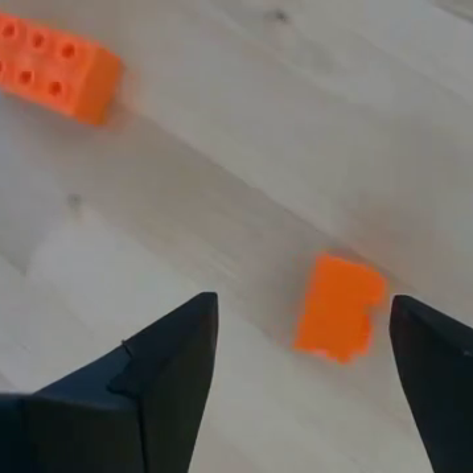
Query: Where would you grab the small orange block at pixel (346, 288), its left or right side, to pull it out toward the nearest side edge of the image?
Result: right
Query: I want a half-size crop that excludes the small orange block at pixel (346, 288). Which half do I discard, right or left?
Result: right
